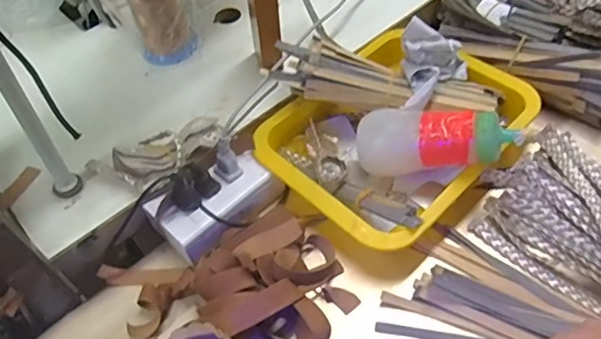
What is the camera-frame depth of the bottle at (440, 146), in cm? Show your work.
Edge pixels: (356, 141), (521, 141)
True span across the view ≈ 15.5 cm
Span in the image = 521 − 356 = 165 px
Focal length ≈ 520 px
Depth = focal length × true span ÷ span in the image = 520 × 15.5 ÷ 165 = 48.8 cm
